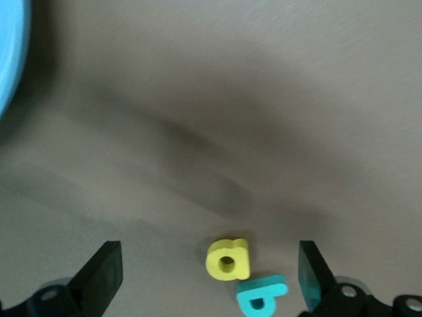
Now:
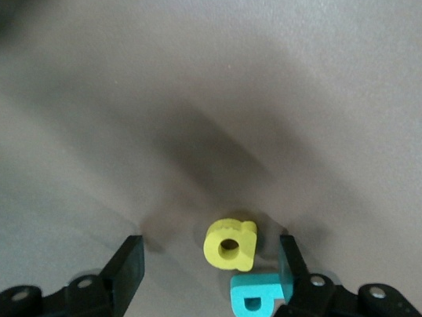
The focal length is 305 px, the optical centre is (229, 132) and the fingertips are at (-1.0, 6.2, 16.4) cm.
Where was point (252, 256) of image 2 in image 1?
[247, 267]
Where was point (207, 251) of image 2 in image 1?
[209, 267]
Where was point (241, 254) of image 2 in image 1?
[238, 267]
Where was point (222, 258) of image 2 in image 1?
[223, 271]
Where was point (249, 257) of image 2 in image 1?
[245, 268]
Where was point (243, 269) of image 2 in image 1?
[243, 278]
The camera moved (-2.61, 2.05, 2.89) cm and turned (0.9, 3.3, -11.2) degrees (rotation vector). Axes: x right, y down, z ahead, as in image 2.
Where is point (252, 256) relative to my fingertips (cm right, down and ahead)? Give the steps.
Match in image 1: (247, 267)
Lens distortion: small
With the camera's turn undone = (247, 267) rotated by (-0.9, -3.3, 11.2) degrees = (202, 272)
Parallax in x = 202 - 252 = -50 px
Pixels from centre = 202 - 229 = -27 px
Depth = (focal length * move right - pixels from centre * move ahead) / parallax = (305 * (-2.61) - (-27) * 2.89) / (-50) = (-796.05 - (-78.03)) / (-50) = -718.02 / (-50) = 14.4 cm
Right of the camera = (x - centre x) * depth / focal length = (252 - 229) * 14.4 / 305 = 1.1 cm
Down from the camera = (y - centre y) * depth / focal length = (256 - 132) * 14.4 / 305 = 5.9 cm
From the fingertips = (right, down, depth) - fingertips = (1.1, 5.9, 14.4) - (-1.0, 6.2, 16.4) = (2.1, -0.3, -2.0) cm
Between the fingers? maybe
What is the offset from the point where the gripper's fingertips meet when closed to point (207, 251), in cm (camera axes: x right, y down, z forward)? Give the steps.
Match in image 1: (209, 267)
Lens distortion: small
With the camera's turn undone = (209, 267) rotated by (-0.9, -3.3, 11.2) degrees = (164, 266)
Parallax in x = 164 - 207 = -43 px
Pixels from centre = 164 - 229 = -65 px
Depth = (focal length * move right - pixels from centre * move ahead) / parallax = (305 * (-2.61) - (-65) * 2.89) / (-43) = (-796.05 - (-187.85)) / (-43) = -608.2 / (-43) = 14.1 cm
Right of the camera = (x - centre x) * depth / focal length = (207 - 229) * 14.1 / 305 = -1.0 cm
Down from the camera = (y - centre y) * depth / focal length = (251 - 132) * 14.1 / 305 = 5.5 cm
From the fingertips = (right, down, depth) - fingertips = (-1.0, 5.5, 14.1) - (-1.0, 6.2, 16.4) = (0.0, -0.7, -2.3) cm
Between the fingers? yes
